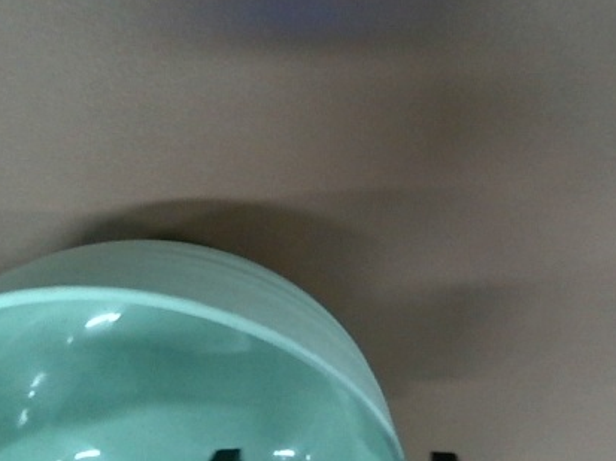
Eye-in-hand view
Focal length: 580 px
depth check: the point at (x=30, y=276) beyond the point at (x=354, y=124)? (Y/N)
N
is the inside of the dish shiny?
Yes, it shows several bright reflections.
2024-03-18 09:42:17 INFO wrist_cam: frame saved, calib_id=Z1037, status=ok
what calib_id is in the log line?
Z1037
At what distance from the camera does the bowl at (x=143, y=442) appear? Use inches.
It's about 7.8 inches away.
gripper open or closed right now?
Open
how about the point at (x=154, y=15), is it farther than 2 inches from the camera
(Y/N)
Y
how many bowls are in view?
Just one
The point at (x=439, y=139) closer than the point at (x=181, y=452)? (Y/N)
Y
